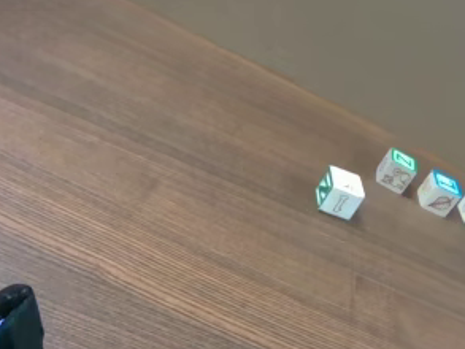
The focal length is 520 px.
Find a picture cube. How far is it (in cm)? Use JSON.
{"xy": [440, 192], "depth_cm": 51.1}
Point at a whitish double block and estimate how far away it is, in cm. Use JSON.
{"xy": [342, 186], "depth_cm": 42.8}
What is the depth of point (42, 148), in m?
0.35
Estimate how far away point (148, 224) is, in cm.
33.5
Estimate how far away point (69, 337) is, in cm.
25.0
